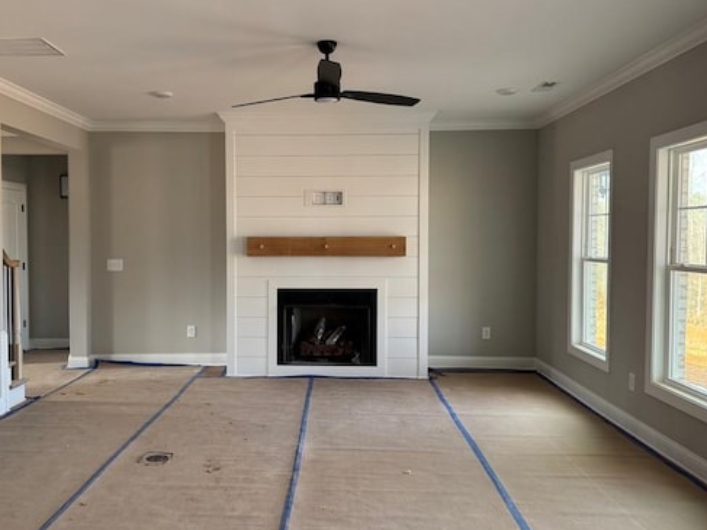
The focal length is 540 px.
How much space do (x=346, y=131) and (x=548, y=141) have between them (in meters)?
2.02

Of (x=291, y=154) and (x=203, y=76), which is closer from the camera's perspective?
(x=203, y=76)

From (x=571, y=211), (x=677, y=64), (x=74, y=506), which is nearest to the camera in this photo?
(x=74, y=506)

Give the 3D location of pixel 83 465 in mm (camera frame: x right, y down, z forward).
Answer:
(-1633, 1211, 3175)

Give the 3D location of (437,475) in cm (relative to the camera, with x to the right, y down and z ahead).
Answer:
(48, 122, 320)

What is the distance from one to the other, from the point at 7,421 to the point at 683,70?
514cm

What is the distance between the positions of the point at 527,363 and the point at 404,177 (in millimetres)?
2383

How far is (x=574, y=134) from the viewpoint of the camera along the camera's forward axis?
4923 millimetres

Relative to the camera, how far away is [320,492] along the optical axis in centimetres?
293

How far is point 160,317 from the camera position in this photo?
5730mm

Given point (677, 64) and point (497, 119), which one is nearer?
point (677, 64)

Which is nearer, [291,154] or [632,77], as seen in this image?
[632,77]

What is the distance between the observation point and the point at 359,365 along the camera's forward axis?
5.46 m

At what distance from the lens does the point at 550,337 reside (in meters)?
5.53

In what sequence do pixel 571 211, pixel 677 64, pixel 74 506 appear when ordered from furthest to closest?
pixel 571 211 → pixel 677 64 → pixel 74 506

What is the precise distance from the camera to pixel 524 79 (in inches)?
166

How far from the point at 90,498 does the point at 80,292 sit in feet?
10.9

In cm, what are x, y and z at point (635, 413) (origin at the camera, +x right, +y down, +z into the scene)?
(195, 103, 394)

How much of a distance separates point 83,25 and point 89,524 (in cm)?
262

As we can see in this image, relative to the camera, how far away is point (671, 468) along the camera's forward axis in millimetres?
3405

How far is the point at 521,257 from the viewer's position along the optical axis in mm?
5831

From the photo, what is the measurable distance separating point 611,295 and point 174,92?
380cm

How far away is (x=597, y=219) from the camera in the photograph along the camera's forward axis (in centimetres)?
476
